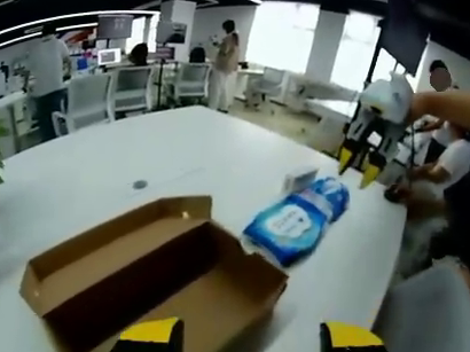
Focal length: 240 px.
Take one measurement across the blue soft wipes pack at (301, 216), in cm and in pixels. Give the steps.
True span: about 11.6 cm
Edge pixels: (282, 200), (322, 233)
Span in the image = sqrt((322 - 282)^2 + (233 - 200)^2) = 52 px
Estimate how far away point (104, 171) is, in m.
0.598
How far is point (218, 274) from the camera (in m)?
0.400
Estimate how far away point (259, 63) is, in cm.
471.8
